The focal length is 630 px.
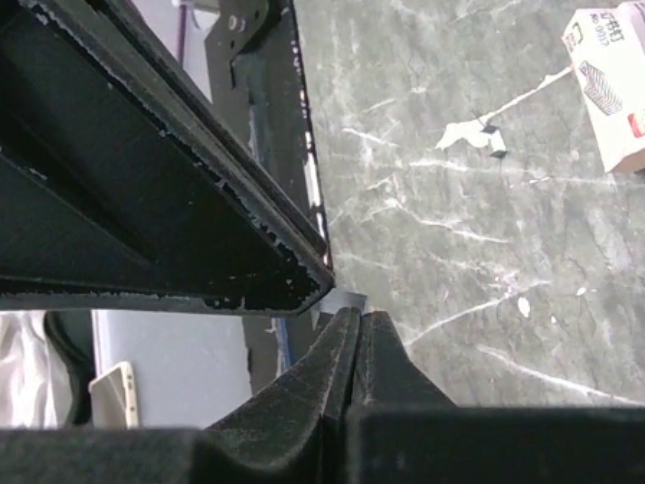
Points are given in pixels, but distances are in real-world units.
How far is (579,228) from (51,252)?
0.605 ft

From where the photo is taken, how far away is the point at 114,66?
101 millimetres

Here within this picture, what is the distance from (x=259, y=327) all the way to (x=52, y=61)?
0.347 meters

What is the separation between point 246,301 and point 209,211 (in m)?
0.020

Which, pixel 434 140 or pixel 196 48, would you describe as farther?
pixel 196 48

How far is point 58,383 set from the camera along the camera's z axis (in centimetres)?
108.6

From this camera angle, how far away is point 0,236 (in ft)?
0.384

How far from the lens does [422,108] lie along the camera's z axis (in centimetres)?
30.6

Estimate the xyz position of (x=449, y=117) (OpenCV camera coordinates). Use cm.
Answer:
(6.0, -5.9, 29.0)

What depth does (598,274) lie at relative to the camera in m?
0.223

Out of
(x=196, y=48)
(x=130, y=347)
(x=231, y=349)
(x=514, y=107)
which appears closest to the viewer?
(x=514, y=107)

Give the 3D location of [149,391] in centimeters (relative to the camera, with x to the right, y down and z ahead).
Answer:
(-17.4, 15.1, 65.4)

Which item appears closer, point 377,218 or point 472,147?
point 472,147

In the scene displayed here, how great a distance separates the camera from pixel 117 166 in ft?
0.374

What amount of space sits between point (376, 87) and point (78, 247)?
24.6 centimetres

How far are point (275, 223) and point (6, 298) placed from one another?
0.162ft

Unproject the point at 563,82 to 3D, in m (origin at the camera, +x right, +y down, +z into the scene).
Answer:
(0.094, -0.062, 0.236)

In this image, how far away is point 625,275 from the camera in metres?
0.214

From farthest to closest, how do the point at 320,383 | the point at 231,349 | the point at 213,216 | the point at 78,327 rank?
the point at 78,327 → the point at 231,349 → the point at 213,216 → the point at 320,383

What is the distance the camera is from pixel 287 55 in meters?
0.416

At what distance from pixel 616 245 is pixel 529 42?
93 mm

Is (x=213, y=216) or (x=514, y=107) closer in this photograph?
(x=213, y=216)

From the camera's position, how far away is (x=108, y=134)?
112mm
